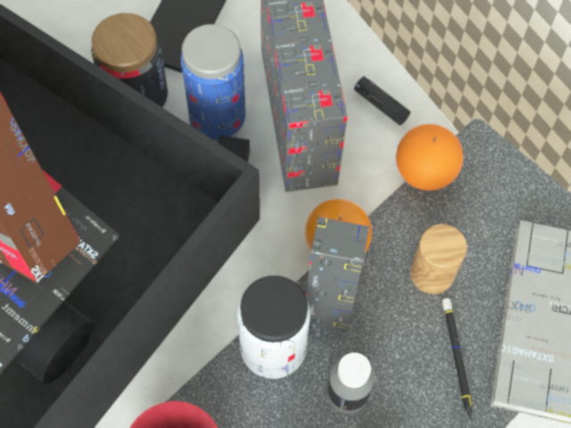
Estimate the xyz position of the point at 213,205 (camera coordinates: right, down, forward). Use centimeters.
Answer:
(-8.0, -0.9, 112.4)

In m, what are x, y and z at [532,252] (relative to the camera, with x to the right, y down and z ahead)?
(0.265, 0.042, 1.084)

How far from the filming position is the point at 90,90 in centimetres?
109.7

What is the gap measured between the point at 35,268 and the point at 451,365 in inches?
17.41

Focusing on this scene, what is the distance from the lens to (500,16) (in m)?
1.458

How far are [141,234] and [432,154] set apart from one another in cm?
32.8

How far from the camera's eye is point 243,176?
100.9cm

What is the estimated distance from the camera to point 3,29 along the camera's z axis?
111.6 cm

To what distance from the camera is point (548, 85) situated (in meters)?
1.445

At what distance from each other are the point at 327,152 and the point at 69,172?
0.299m

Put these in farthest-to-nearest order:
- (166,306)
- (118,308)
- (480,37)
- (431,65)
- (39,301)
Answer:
(431,65)
(480,37)
(118,308)
(166,306)
(39,301)

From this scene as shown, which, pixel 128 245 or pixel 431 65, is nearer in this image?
pixel 128 245

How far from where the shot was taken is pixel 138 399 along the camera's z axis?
1.034 metres

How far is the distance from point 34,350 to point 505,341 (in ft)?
1.556

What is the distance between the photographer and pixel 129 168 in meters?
1.141

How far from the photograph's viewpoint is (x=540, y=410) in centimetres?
101.2

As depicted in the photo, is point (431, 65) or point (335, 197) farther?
point (431, 65)
